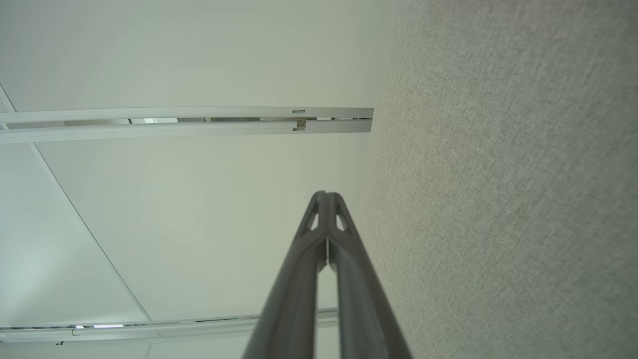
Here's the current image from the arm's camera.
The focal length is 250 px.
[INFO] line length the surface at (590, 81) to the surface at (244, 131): 46 centimetres.
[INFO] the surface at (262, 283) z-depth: 70 centimetres.
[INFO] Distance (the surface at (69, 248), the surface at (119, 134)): 37 centimetres.
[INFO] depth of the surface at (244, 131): 48 centimetres.
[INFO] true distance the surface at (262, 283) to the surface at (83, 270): 47 centimetres.
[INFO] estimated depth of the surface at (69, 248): 58 centimetres.
